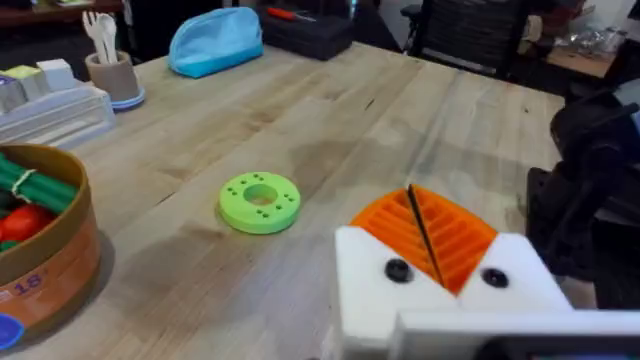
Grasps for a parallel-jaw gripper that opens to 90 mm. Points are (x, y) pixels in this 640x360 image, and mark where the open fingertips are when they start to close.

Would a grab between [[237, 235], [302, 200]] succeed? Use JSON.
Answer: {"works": true}

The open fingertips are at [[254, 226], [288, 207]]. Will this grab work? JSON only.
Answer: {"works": false, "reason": "too_narrow"}

